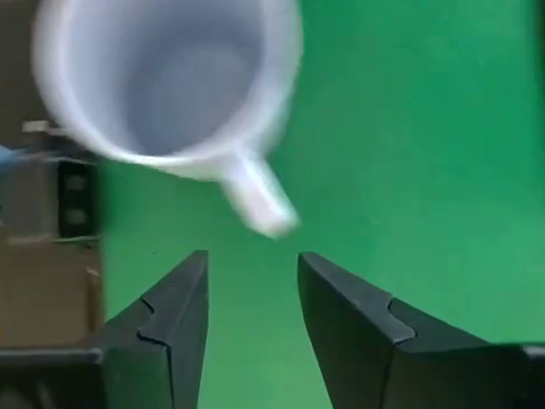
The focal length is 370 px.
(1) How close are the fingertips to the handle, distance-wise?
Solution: roughly 3.2 cm
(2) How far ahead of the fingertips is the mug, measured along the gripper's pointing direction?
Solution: Around 8.3 cm forward.
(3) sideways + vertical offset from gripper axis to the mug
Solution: 6.1 cm left and 5.8 cm up.
